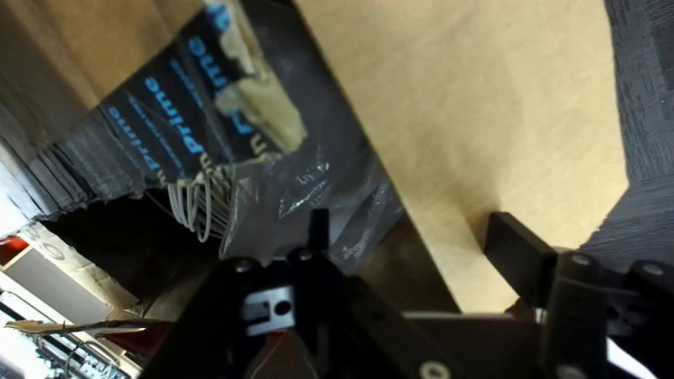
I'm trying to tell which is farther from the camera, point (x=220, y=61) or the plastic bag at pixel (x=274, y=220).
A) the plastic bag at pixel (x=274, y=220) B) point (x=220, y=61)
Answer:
A) the plastic bag at pixel (x=274, y=220)
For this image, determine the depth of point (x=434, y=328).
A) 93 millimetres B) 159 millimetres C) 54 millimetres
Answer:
A) 93 millimetres
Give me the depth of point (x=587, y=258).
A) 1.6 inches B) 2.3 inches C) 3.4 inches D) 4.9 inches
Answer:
D) 4.9 inches
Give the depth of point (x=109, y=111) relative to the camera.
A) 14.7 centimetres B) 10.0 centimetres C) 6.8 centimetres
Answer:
A) 14.7 centimetres
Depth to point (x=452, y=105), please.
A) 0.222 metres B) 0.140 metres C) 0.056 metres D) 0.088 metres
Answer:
B) 0.140 metres
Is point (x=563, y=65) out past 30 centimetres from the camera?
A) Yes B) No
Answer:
B) No
